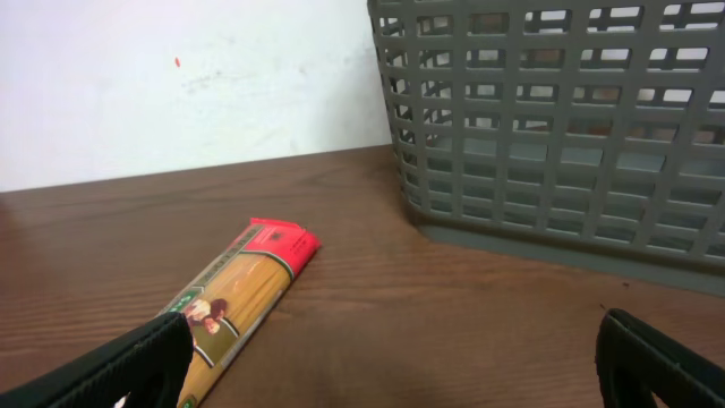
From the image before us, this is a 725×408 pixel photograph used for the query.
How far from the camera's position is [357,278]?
0.35 m

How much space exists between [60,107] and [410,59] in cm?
56.9

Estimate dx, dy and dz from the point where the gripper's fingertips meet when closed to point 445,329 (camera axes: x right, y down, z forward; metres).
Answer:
(0.066, 0.066, 0.199)

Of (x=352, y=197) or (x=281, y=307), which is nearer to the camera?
(x=281, y=307)

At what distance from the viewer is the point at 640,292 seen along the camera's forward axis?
0.30 meters

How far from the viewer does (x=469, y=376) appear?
0.26m

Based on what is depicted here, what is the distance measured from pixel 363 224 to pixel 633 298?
0.866 feet

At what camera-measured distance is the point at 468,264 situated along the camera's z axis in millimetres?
355

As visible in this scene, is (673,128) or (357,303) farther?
(357,303)

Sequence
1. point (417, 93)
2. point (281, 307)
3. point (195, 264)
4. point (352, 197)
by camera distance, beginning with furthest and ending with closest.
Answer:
1. point (352, 197)
2. point (195, 264)
3. point (281, 307)
4. point (417, 93)

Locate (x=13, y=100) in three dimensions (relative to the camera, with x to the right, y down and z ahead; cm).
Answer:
(-52.7, -15.6, 54.6)

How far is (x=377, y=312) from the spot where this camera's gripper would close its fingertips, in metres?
0.23

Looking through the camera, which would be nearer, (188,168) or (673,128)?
(673,128)

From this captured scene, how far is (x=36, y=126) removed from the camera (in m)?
0.57

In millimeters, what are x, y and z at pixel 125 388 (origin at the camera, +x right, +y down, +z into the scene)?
(-41, 31, 62)

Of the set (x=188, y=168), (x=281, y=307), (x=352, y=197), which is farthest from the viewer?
(x=188, y=168)

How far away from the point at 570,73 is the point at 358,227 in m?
0.26

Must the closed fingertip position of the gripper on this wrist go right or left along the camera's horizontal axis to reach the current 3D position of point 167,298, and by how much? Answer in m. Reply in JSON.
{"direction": "left", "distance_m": 0.191}

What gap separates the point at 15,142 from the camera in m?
0.58

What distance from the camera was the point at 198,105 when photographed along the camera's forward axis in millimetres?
573

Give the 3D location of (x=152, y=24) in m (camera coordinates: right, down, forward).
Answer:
(-0.298, -0.252, 0.510)

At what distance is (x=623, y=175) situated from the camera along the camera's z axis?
26.9 cm

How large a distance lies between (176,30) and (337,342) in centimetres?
48.7

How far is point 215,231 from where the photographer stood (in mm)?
448

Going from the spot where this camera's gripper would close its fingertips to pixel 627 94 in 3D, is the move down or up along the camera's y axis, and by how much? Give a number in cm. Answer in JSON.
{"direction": "up", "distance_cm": 10.4}

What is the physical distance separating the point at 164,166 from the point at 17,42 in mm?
242

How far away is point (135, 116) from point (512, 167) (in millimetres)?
563
